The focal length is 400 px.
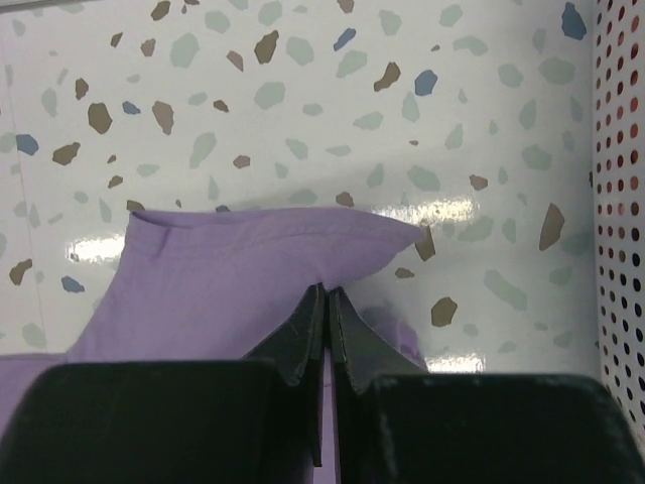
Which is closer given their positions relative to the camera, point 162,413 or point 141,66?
point 162,413

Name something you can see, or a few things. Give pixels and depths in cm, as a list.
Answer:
- shirt [232, 272]: 23.4 cm
- basket [617, 252]: 19.9 cm

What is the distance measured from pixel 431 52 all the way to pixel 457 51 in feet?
0.05

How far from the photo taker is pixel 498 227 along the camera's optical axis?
0.23m

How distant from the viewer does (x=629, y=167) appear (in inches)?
7.13

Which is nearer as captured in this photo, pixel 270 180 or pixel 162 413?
pixel 162 413

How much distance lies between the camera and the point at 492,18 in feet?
0.74

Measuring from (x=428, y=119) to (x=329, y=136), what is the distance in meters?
0.06

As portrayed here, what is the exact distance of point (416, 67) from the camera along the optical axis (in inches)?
9.04

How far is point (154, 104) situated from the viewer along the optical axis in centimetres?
23.8

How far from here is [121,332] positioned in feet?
0.80

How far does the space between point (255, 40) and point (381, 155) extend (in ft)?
0.33

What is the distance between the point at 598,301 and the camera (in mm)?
227

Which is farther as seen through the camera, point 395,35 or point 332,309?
point 395,35

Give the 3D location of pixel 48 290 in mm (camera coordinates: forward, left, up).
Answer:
(248, 178, -27)

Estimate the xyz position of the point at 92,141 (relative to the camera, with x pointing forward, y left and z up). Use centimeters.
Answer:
(24.1, 14.6, 6.5)

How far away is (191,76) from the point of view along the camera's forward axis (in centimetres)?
23.6

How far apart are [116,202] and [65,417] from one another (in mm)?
242
